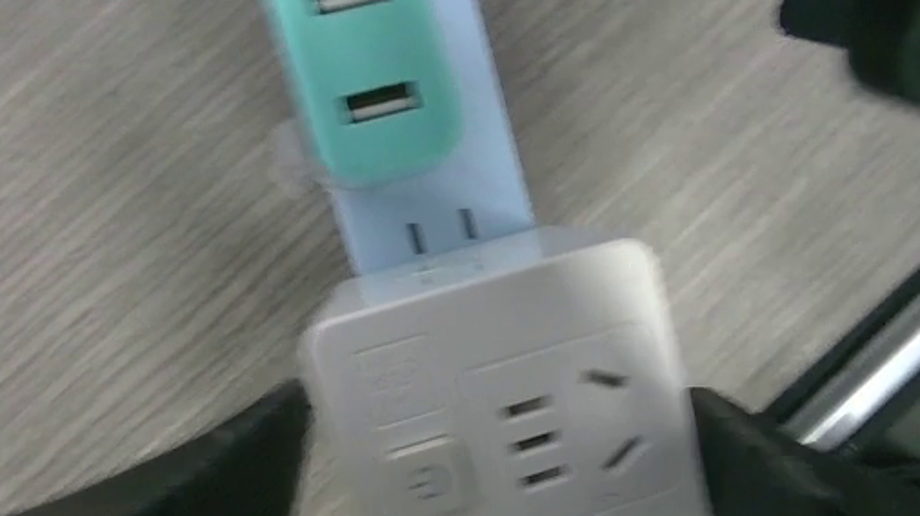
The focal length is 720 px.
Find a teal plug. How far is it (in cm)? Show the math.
Location: (371, 82)
Edge pixels: (290, 81), (442, 37)
Apparent span = sqrt((442 - 290)^2 + (81 - 37)^2) = 158 px
Actual span ≈ 2.6 cm
Depth = focal length * actual span / apparent span = 720 * 2.6 / 158 = 11.8 cm
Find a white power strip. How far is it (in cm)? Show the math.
Location: (497, 382)
Edge pixels: (345, 474), (682, 371)
Apparent span = sqrt((682 - 345)^2 + (474 - 371)^2) = 352 px
Actual span ≈ 5.9 cm
Depth = focal length * actual span / apparent span = 720 * 5.9 / 352 = 12.1 cm
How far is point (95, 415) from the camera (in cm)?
18.7
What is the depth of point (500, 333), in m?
0.116
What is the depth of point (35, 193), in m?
0.176
